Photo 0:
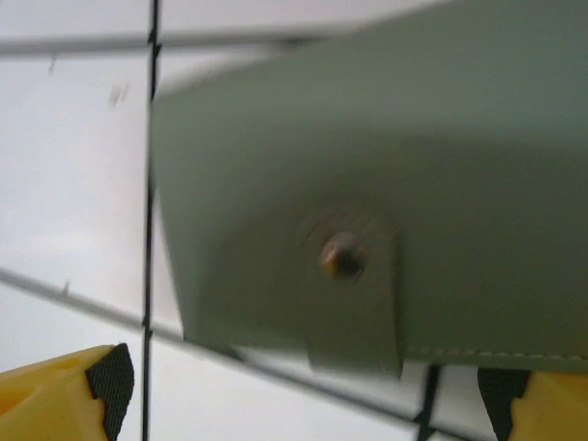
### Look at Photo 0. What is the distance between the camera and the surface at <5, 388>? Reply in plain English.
About 71 millimeters from the camera.

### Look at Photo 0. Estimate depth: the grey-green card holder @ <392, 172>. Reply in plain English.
Maybe 80 millimeters.

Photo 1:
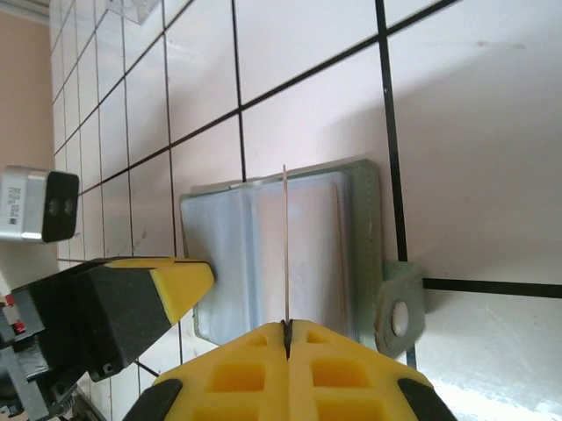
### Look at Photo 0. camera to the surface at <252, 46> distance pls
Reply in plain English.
About 107 millimeters.

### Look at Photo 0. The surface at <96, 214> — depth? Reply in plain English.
The camera is 144 millimeters from the surface at <96, 214>.

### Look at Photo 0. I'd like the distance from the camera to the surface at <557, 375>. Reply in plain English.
Looks like 70 millimeters.

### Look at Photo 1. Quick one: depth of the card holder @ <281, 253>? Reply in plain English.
176 millimeters from the camera.

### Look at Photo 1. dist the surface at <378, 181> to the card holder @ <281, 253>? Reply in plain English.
Close to 62 millimeters.

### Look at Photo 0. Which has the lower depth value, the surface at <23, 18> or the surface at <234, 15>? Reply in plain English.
The surface at <234, 15>, it seems.

